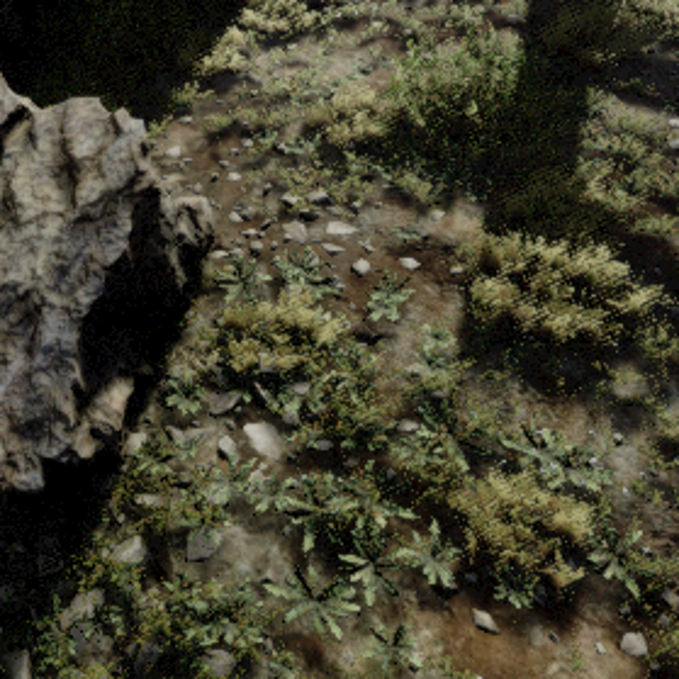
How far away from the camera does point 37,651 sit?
4051 millimetres

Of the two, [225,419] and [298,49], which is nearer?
[225,419]

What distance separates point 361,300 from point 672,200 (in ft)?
8.06

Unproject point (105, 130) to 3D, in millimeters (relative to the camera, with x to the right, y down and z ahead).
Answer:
(-1399, -1253, 4393)

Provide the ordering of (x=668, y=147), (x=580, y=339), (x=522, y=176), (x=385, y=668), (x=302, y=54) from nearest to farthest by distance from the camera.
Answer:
(x=385, y=668)
(x=580, y=339)
(x=522, y=176)
(x=668, y=147)
(x=302, y=54)

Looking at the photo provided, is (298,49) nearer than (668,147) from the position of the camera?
No

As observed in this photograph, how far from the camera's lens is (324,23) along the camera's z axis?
24.3 feet

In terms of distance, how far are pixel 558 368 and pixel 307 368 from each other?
1.48m

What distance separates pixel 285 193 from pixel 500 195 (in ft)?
5.13

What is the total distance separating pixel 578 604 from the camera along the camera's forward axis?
4538mm

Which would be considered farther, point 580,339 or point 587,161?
point 587,161

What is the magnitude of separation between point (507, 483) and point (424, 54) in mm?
4220

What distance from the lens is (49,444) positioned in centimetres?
395

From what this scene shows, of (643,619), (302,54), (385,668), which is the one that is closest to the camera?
(385,668)

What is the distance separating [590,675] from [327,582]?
48.8 inches

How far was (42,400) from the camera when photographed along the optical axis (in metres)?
4.01

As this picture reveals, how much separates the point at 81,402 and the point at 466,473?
2.20 metres

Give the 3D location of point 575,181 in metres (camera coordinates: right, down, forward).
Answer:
(1.66, -1.20, 6.05)

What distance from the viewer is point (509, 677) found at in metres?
4.32

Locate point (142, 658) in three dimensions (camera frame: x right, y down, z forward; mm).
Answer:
(-1019, 1547, 4132)

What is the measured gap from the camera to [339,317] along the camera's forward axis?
214 inches

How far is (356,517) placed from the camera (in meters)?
4.68

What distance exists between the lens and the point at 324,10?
746 cm
